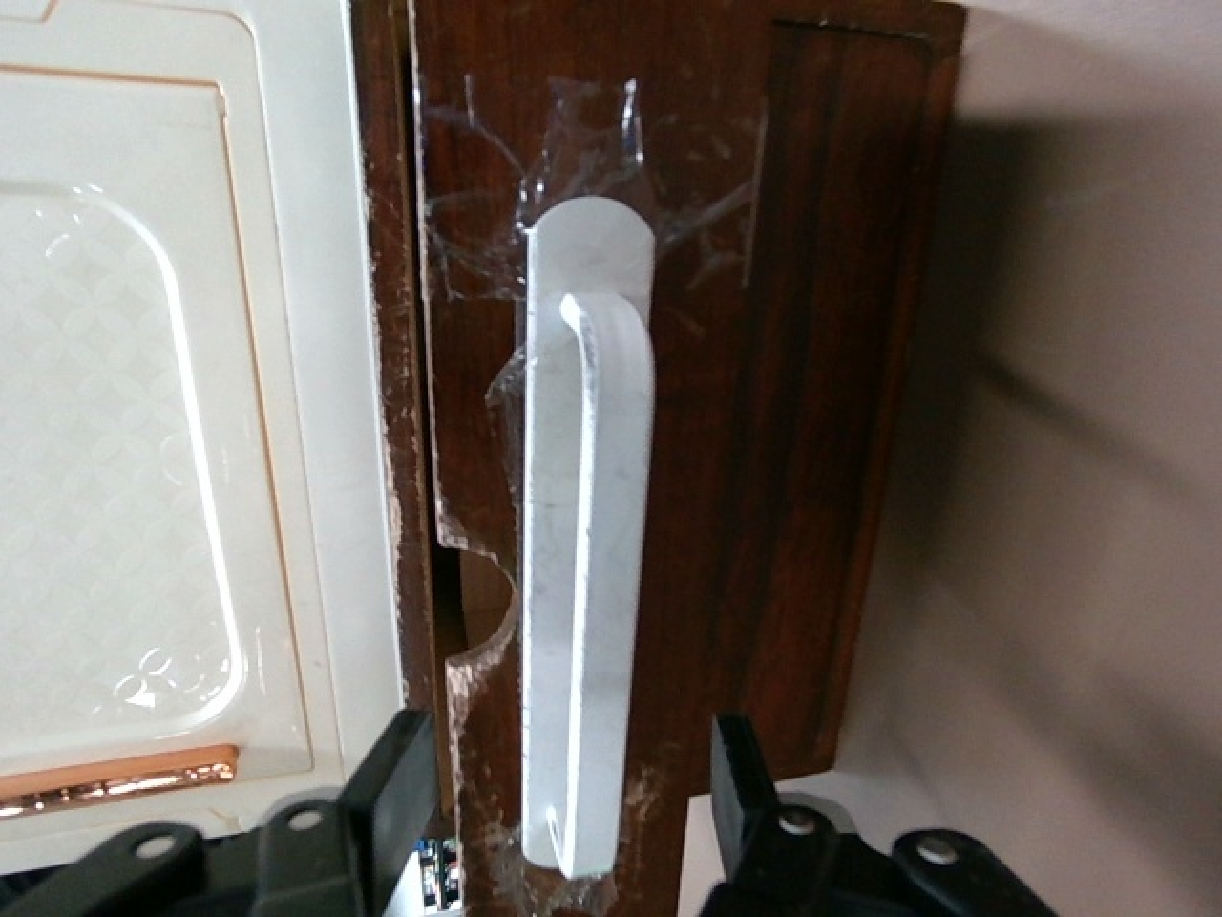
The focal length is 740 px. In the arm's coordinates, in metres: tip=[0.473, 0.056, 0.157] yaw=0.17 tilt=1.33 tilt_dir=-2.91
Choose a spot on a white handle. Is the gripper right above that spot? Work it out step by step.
White handle: at (592, 247)
Spot straight below the gripper: (1163, 619)
Gap right in the image ≈ -0.028 m
Gap up in the image ≈ 0.099 m
Image right, in the arm's axes = (cos(yaw), sin(yaw)) = (cos(0.17), sin(0.17)) = (0.986, 0.169)
Image up, in the arm's axes = (-sin(yaw), cos(yaw)) = (-0.169, 0.986)
Move = gap right * image right + gap up * image up = -0.028 * (0.986, 0.169) + 0.099 * (-0.169, 0.986) = (-0.044, 0.093) m
New position = tip + move = (0.473, 0.056) + (-0.044, 0.093) = (0.429, 0.149) m
Length of the move = sqrt((-0.044)^2 + 0.093^2) = 0.103 m
Lined up (within 0.02 m)? 0.103 >= 0.02, so no
